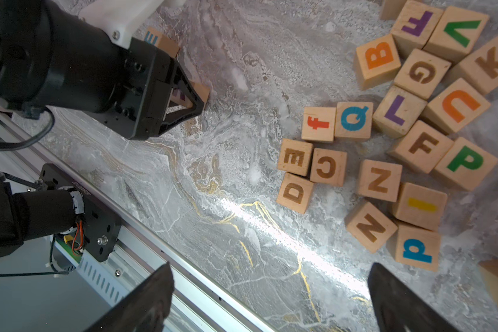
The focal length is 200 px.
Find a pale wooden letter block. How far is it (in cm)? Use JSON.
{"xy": [371, 227], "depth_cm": 17.1}
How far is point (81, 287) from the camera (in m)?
0.321
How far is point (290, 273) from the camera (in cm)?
22.1
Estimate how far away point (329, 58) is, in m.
0.214
